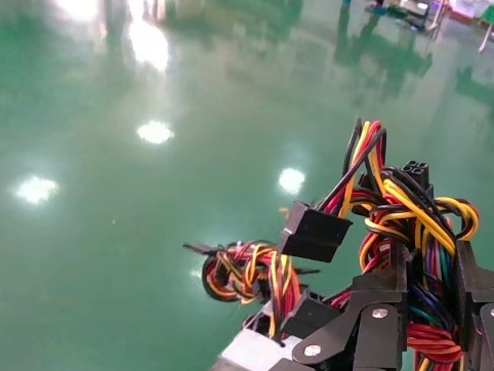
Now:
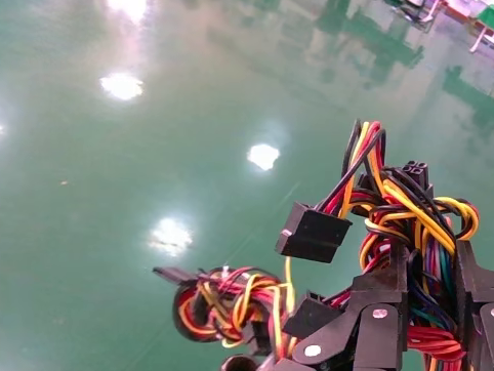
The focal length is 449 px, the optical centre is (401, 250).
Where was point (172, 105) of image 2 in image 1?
[201, 141]
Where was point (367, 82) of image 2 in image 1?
[382, 96]
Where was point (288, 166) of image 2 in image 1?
[314, 187]
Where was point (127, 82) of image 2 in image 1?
[158, 127]
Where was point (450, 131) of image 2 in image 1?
[466, 132]
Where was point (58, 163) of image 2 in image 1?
[107, 207]
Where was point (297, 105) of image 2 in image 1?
[315, 126]
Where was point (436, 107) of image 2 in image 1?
[451, 110]
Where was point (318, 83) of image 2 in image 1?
[333, 103]
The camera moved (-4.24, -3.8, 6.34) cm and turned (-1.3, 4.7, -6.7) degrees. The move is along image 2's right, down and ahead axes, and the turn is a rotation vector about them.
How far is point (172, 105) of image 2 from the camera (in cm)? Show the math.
Same point in image 1: (201, 141)
Lens distortion: small
Corrected for the turn = (201, 141) rotated by (1.3, -4.7, 6.7) degrees = (169, 100)
Shift in y = 100 - 105 = -5 px, too small to triangulate
Depth ≈ 205.2 cm
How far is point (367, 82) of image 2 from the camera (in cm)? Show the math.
Same point in image 1: (382, 96)
Lens distortion: small
Corrected for the turn = (382, 96) rotated by (1.3, -4.7, 6.7) degrees = (364, 80)
Shift in x = 364 - 367 = -3 px, too small to triangulate
Depth ≈ 323.6 cm
